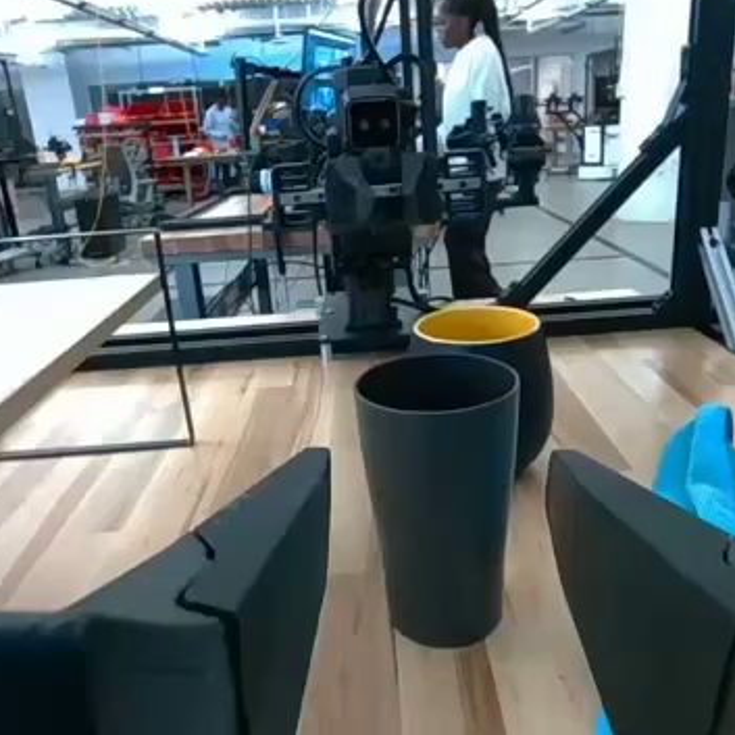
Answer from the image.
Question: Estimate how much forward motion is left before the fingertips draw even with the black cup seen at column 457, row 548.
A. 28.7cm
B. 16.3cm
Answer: B.

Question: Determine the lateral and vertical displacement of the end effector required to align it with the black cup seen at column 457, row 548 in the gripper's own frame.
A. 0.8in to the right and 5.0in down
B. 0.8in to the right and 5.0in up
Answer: A.

